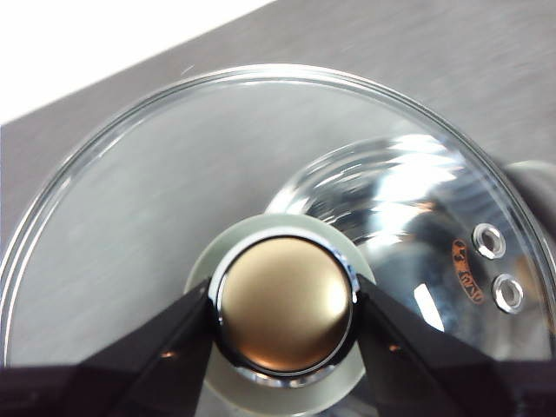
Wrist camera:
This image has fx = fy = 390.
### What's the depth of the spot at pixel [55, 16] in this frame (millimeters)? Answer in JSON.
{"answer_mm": 474}

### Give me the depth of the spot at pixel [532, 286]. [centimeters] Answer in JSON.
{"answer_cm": 17.3}

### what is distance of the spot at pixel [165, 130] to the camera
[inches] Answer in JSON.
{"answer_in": 21.0}

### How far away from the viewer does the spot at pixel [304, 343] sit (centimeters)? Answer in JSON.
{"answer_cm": 10.4}

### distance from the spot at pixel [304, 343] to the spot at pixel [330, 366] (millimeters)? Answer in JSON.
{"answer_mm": 9}

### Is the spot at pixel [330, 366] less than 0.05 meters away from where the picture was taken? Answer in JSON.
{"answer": false}

